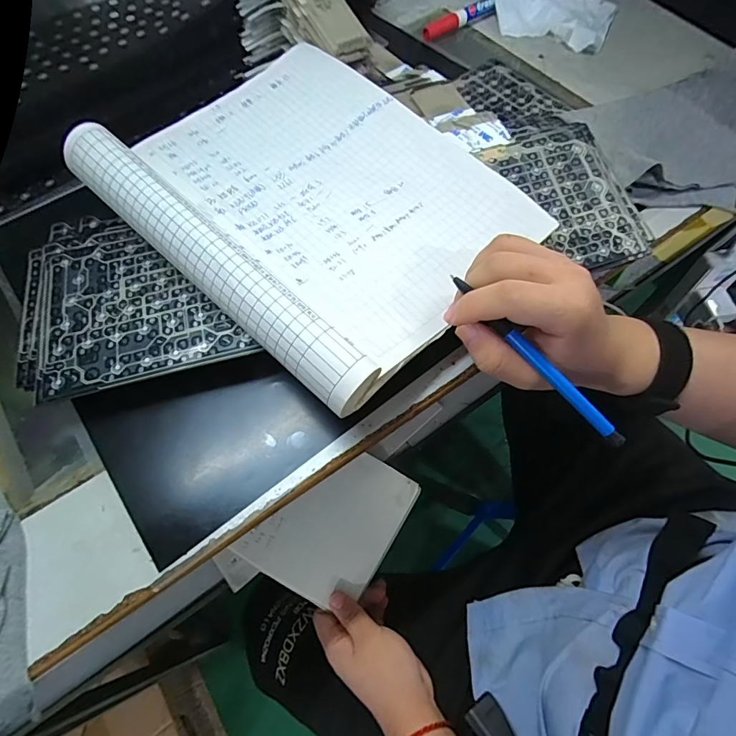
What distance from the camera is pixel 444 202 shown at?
0.328m

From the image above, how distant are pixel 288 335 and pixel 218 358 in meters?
0.064

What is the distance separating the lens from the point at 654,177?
0.358 meters

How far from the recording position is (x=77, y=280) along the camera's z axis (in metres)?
0.315

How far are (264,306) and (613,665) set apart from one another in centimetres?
35.7

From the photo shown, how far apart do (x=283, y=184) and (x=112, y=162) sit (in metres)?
0.119

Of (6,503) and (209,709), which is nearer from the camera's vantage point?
(6,503)

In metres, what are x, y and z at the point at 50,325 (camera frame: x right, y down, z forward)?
(-0.221, -0.030, 0.299)

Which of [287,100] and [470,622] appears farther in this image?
[470,622]

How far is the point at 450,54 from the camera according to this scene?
1.574 ft

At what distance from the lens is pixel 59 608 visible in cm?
24.8

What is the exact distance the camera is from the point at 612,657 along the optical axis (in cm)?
32.0

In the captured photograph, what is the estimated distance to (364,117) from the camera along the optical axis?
0.360 meters

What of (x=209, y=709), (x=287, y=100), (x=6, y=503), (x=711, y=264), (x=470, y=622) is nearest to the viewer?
(x=6, y=503)

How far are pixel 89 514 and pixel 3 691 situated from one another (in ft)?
0.306

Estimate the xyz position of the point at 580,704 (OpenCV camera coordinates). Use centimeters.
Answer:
(15.8, 25.0, 31.9)

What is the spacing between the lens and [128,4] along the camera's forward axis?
432 mm

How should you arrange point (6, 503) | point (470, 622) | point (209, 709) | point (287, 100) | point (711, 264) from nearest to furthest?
point (6, 503) → point (287, 100) → point (470, 622) → point (711, 264) → point (209, 709)

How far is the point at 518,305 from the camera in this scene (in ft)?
0.758

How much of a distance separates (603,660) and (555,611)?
0.073 metres

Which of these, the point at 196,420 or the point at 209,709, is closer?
the point at 196,420

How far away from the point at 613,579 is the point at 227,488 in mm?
327

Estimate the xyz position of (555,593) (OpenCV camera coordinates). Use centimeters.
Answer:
(17.2, 20.6, 39.2)
